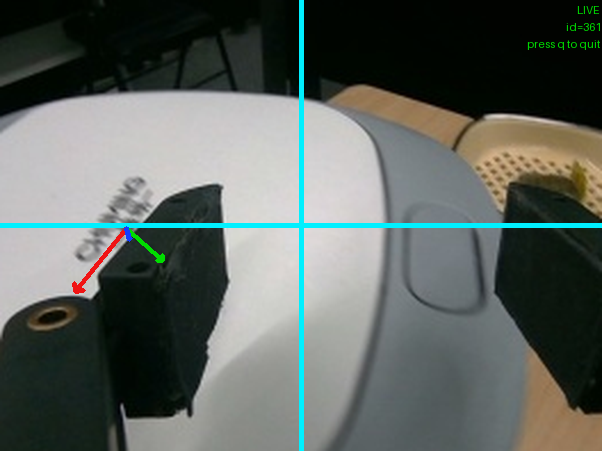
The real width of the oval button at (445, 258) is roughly 0.9 inches.
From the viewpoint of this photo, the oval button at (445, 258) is 5.3 inches away.
